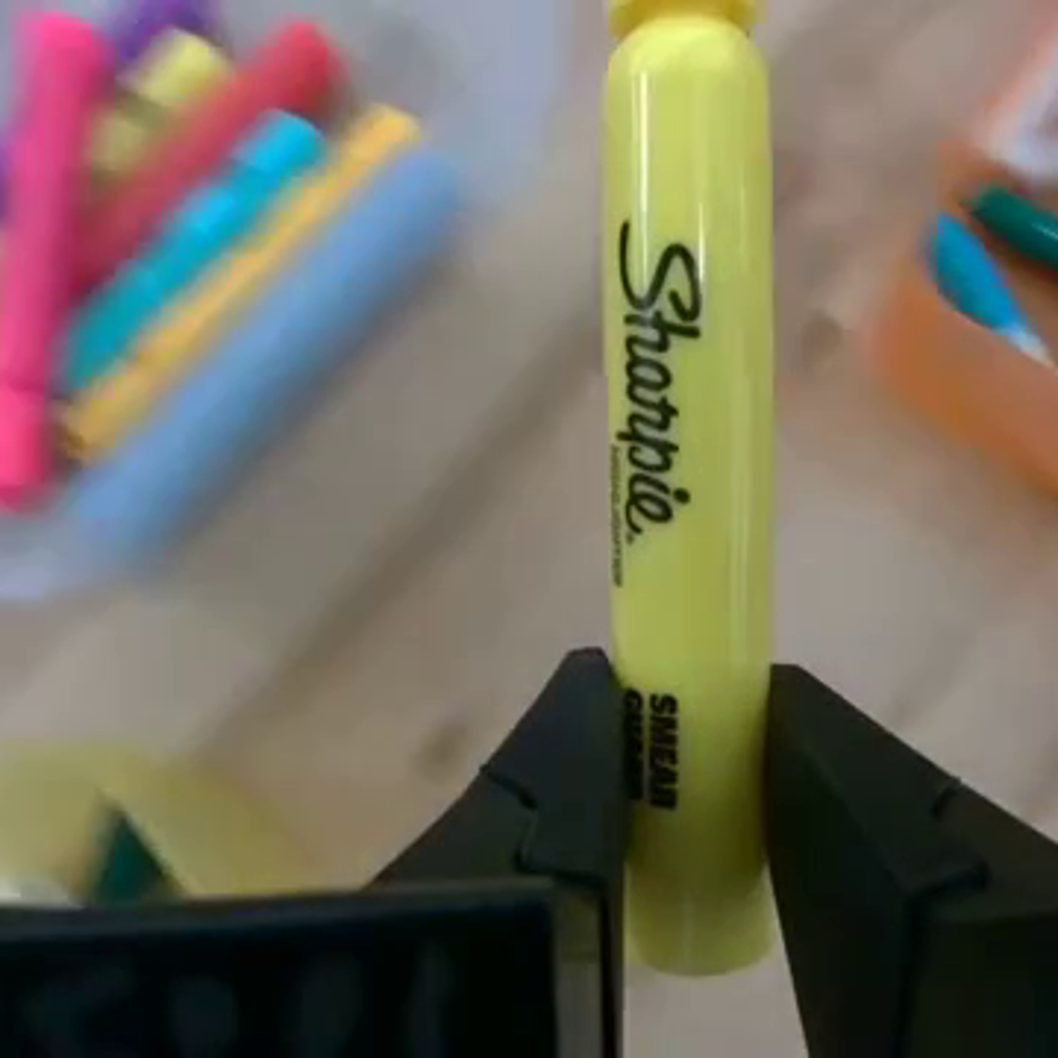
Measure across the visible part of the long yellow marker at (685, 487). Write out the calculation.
Physical size ≈ 1.9 cm
Edges: (612, 487), (771, 487)
Apparent size = 771 − 612 = 159 px
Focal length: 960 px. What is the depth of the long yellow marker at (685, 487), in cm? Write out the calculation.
Depth = focal length × physical size / apparent size = 960 × 1.9 / 159 = 11.5 cm
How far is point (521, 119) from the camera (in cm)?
30.7
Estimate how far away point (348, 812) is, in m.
0.27
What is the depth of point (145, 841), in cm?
25.9
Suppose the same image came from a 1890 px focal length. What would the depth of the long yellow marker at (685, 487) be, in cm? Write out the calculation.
Depth = focal length × physical size / apparent size = 1890 × 1.9 / 159 = 22.6 cm
